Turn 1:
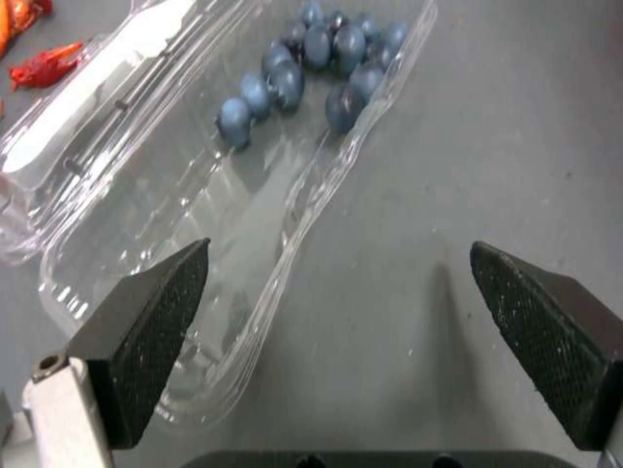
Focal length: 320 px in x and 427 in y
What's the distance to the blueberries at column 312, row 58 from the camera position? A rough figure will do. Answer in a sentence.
The camera is separated from the blueberries at column 312, row 58 by 190 mm.
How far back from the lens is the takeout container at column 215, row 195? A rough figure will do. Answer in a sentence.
From where the picture was taken, the takeout container at column 215, row 195 is about 168 mm away.
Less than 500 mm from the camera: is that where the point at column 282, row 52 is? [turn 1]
yes
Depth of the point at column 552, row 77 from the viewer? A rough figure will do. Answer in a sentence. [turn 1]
The estimated depth of the point at column 552, row 77 from the camera is 185 mm.
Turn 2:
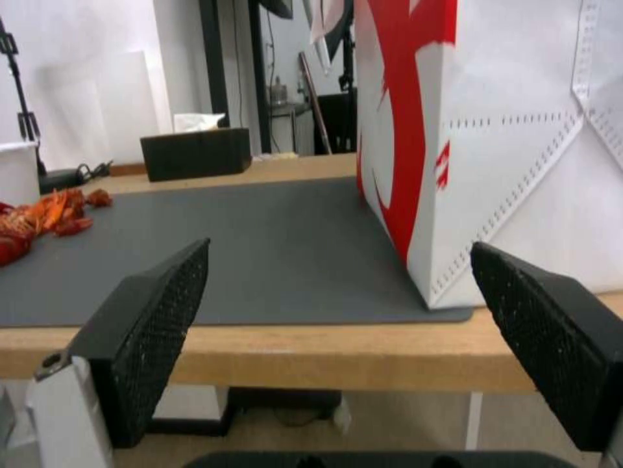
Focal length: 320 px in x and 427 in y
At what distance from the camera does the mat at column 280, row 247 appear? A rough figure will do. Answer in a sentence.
The distance between the lens and the mat at column 280, row 247 is 339 mm.
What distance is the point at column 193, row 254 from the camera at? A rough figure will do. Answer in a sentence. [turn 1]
The point at column 193, row 254 has a depth from the camera of 108 mm.
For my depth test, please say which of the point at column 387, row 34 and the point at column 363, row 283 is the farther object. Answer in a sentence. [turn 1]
Of the two, the point at column 387, row 34 and the point at column 363, row 283, the farther is the point at column 387, row 34.
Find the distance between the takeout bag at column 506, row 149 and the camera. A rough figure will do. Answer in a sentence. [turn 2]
The takeout bag at column 506, row 149 lies at roughly 186 mm from the camera.
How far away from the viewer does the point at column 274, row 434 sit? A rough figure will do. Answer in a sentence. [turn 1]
From where the picture was taken, the point at column 274, row 434 is about 116 mm away.
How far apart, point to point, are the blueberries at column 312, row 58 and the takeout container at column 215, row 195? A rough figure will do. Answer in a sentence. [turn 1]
Taking depth into account, the blueberries at column 312, row 58 and the takeout container at column 215, row 195 are 86 mm apart.
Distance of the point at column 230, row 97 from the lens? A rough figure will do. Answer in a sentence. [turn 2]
Along the camera's viewing axis, the point at column 230, row 97 is 1055 mm out.
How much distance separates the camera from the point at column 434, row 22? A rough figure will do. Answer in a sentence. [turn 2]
The range from the camera to the point at column 434, row 22 is 182 mm.
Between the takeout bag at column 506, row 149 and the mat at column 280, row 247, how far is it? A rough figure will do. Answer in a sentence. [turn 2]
In the real scene, the mat at column 280, row 247 and the takeout bag at column 506, row 149 are separated by 220 mm, point to point.
